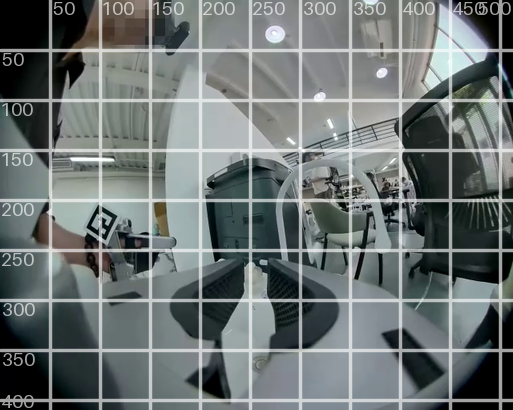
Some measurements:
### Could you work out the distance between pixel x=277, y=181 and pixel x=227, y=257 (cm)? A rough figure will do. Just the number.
57

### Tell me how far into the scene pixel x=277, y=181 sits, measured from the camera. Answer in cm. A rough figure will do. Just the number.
63

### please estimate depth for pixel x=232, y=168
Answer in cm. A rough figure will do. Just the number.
59

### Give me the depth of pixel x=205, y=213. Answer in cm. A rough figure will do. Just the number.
78

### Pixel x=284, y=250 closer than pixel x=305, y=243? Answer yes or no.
Yes.

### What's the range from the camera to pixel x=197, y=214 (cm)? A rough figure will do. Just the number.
74

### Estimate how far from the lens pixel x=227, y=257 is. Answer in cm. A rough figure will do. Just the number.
73

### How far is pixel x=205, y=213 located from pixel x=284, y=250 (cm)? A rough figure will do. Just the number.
67

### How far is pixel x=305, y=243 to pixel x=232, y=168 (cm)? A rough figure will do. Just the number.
67

